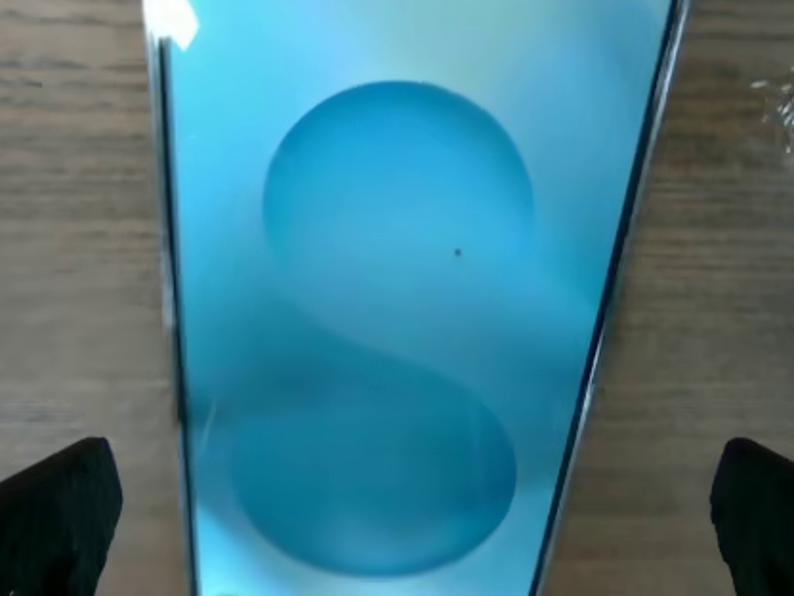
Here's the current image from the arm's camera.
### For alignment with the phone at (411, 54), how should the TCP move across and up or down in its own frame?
Left: 1 mm, up: 59 mm.

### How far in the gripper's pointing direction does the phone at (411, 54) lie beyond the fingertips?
Roughly 18 mm.

